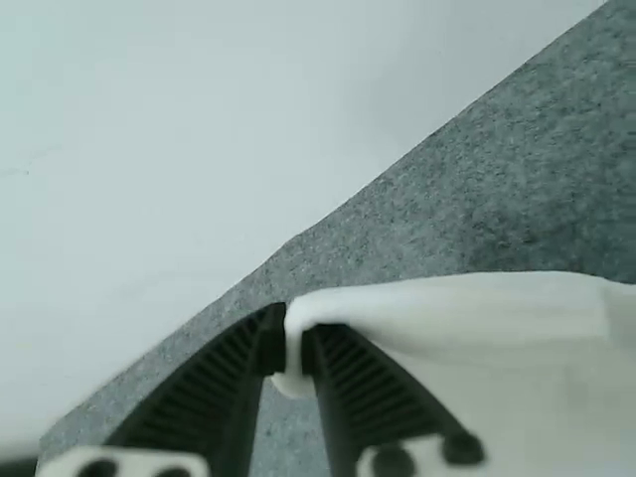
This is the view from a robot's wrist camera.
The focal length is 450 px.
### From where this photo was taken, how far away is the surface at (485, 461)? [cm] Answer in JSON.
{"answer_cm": 7.4}

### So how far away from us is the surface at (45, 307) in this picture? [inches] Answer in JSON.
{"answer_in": 14.0}

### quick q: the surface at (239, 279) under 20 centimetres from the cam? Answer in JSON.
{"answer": false}

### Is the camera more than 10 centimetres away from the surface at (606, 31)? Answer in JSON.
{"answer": true}

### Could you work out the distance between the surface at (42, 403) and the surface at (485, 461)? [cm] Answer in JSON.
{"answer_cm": 50.2}

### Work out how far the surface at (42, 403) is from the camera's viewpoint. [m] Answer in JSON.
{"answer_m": 0.452}

